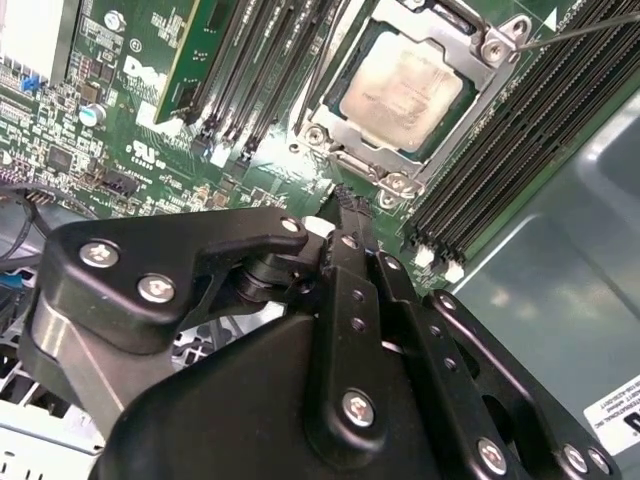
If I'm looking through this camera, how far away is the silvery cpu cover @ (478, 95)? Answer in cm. 17.4 cm
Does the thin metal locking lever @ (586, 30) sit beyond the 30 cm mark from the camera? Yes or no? No
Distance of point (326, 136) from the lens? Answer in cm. 18.5 cm
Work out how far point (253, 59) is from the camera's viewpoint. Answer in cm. 17.1 cm
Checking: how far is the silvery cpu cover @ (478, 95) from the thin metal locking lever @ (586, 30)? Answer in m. 0.046 m
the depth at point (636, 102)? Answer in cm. 17.5 cm
